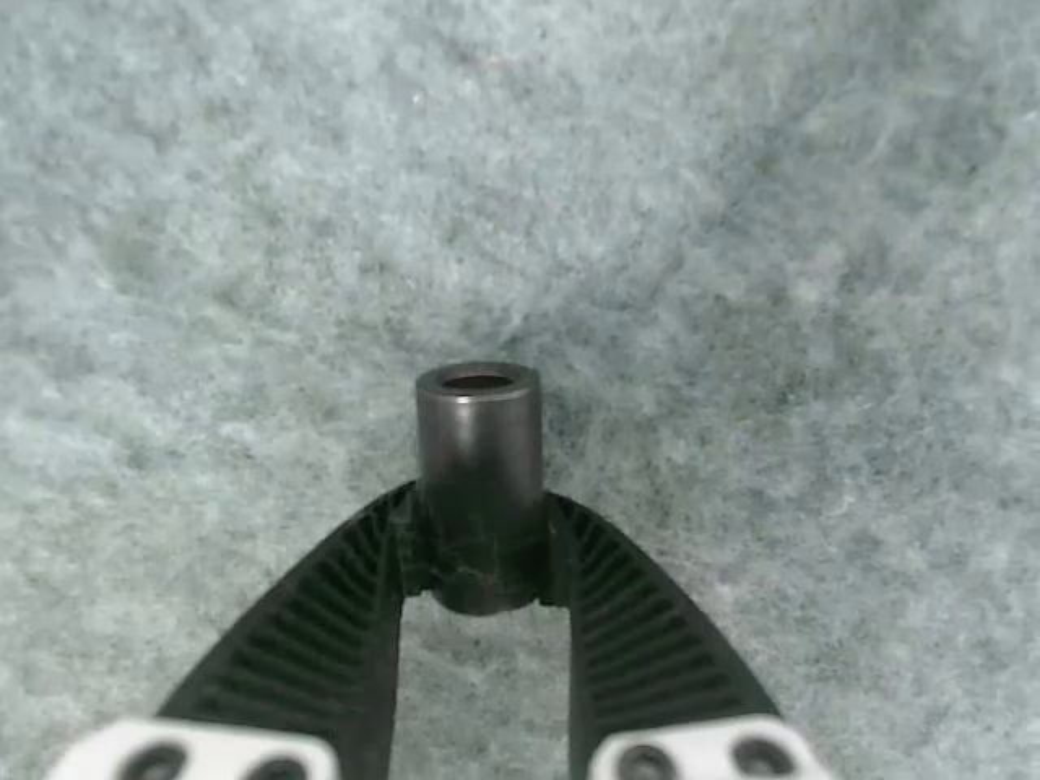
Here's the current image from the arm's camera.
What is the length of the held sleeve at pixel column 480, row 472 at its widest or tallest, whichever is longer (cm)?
approx. 3.8 centimetres
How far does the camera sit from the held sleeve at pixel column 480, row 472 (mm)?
approx. 105 millimetres
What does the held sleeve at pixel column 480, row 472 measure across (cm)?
approx. 1.9 centimetres
